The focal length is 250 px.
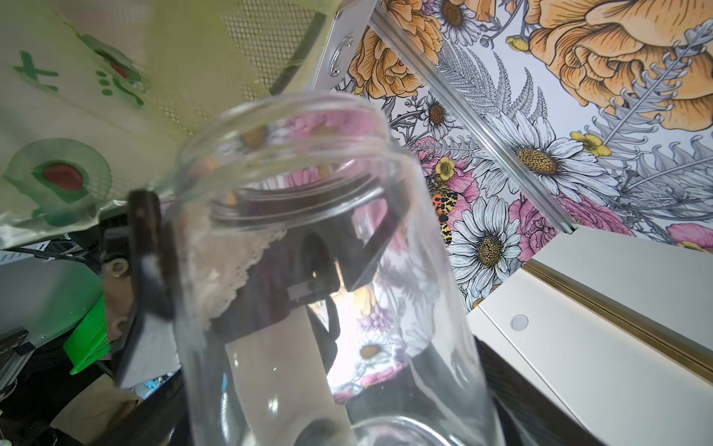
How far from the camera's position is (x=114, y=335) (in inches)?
3.79

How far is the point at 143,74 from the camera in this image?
0.162 m

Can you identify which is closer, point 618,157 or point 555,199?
point 618,157

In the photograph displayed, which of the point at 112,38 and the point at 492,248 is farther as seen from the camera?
the point at 492,248

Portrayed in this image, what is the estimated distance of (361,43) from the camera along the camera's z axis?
28.32 inches

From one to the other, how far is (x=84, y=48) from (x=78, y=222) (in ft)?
0.314

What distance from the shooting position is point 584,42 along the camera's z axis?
35.2cm

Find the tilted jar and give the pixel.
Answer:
(270, 367)

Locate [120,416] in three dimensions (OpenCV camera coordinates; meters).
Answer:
(-0.735, 0.607, 0.806)

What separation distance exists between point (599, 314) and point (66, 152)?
2.583 meters

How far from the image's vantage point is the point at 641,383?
1.395m

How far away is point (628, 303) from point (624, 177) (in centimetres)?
183.7

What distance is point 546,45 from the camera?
39.9cm

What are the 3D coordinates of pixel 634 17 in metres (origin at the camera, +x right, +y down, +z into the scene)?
(0.332, -0.216, 0.290)

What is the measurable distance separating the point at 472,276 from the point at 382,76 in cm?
66.8

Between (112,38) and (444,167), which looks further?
(444,167)

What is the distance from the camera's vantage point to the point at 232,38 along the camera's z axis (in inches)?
6.85

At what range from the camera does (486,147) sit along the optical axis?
2.493 ft
